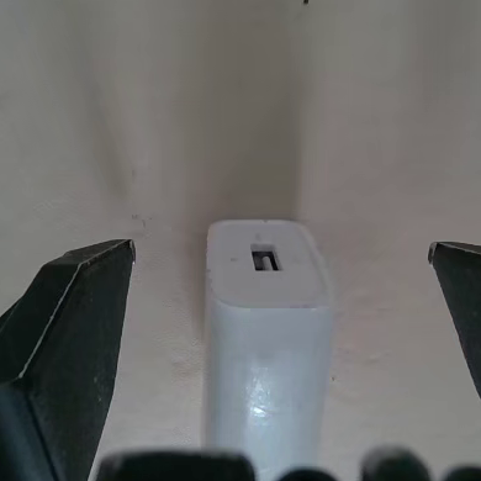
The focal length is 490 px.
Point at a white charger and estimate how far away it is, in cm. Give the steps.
Position in the image: (268, 280)
Endpoints: (208, 355), (330, 356)
Size in pixels = √((330 - 208)² + (356 - 355)²) = 122 px
Physical size ≈ 2.4 cm
Distance from the camera = focal length × physical size / size in pixels = 490 × 2.4 / 122 = 9.6 cm
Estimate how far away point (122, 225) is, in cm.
12.1
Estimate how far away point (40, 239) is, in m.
0.121
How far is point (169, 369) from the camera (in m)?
0.138
